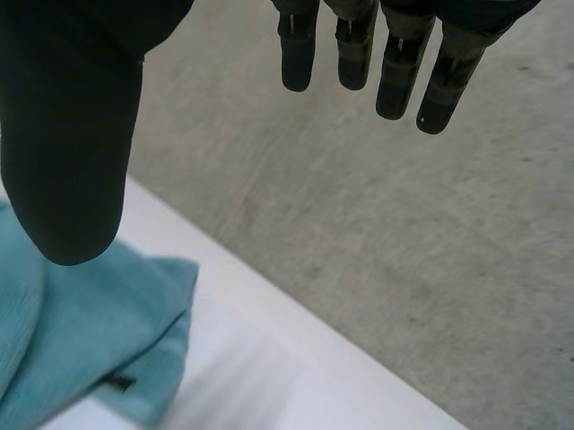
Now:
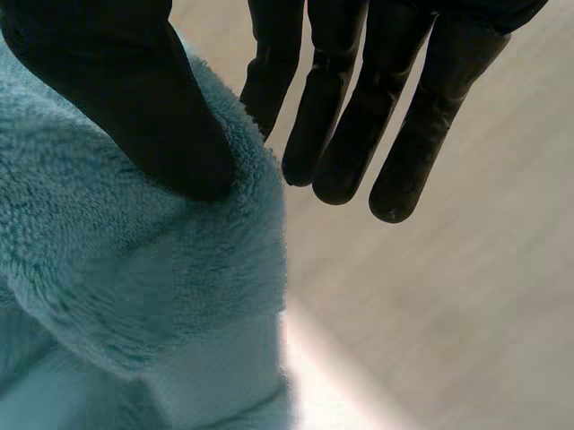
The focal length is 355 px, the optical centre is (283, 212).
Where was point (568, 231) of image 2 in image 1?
[505, 205]
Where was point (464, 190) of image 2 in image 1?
[431, 183]
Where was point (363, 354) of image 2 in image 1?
[371, 316]
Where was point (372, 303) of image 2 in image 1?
[373, 276]
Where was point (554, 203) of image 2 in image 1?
[495, 186]
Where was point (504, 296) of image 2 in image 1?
[468, 257]
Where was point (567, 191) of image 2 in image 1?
[502, 176]
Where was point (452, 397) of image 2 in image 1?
[440, 336]
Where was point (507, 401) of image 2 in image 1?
[478, 332]
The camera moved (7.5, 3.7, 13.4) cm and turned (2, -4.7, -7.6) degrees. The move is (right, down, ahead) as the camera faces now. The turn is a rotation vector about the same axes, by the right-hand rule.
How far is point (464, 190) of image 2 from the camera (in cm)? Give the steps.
In image 1: (431, 183)
Lens distortion: small
Without the rotation = (431, 183) rotated by (-2, 4.7, 7.6) degrees = (468, 217)
Parallax in y = 217 - 190 = 27 px
Pixels from centre = 217 - 212 = 5 px
Depth = (focal length × move down - pixels from centre × move ahead) / parallax = (355 × 3.7 - 5 × 13.4) / 27 = (1313.5 - 67) / 27 = 1246.5 / 27 = 46.2 cm
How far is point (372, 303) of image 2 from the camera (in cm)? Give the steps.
In image 1: (373, 276)
Lens distortion: small
Without the rotation = (373, 276) rotated by (-2, 4.7, 7.6) degrees = (395, 304)
Parallax in x = 395 - 372 = 23 px
Pixels from centre = 395 - 283 = 112 px
Depth = (focal length × move right - pixels from centre × move ahead) / parallax = (355 × 7.5 - 112 × 13.4) / 23 = (2662.5 - 1500.8) / 23 = 1161.7 / 23 = 50.5 cm
